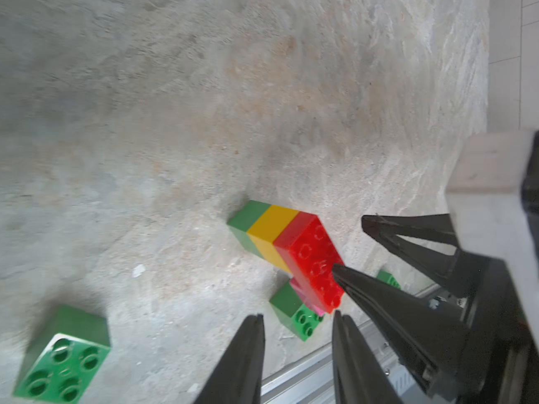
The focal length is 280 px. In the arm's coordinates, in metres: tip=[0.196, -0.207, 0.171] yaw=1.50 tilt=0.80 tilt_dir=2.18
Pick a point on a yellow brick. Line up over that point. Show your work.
Yellow brick: pixel (273, 221)
Where the gripper would land: (172, 237)
Error right in the image ≈ 0.060 m
Error up in the image ≈ 0.011 m
Image right, in the arm's axes = (cos(yaw), sin(yaw)) = (cos(1.50), sin(1.50)) = (0.071, 0.997)
Image up, in the arm's axes = (-sin(yaw), cos(yaw)) = (-0.997, 0.071)
Move = error right × image right + error up × image up = 0.060 × (0.071, 0.997) + 0.011 × (-0.997, 0.071) = (-0.007, 0.061) m
Target = tip + move = (0.196, -0.207) + (-0.007, 0.061) = (0.189, -0.146) m
Distance to move = √((-0.007)² + 0.061²) = 0.061 m
Lined up before the move (within 0.02 m)? 0.061 ≥ 0.02, so no
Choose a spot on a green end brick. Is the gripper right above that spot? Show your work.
Green end brick: pixel (66, 354)
Where the gripper would land: (172, 237)
Error right in the image ≈ -0.064 m
Error up in the image ≈ -0.046 m
Image right, in the arm's axes = (cos(yaw), sin(yaw)) = (cos(1.50), sin(1.50)) = (0.071, 0.997)
Image up, in the arm's axes = (-sin(yaw), cos(yaw)) = (-0.997, 0.071)
Move = error right × image right + error up × image up = -0.064 × (0.071, 0.997) + (-0.046) × (-0.997, 0.071) = (0.041, -0.067) m
Target = tip + move = (0.196, -0.207) + (0.041, -0.067) = (0.237, -0.274) m
Distance to move = √(0.041² + (-0.067)²) = 0.079 m
Lined up (within 0.02 m)? 0.079 ≥ 0.02, so no
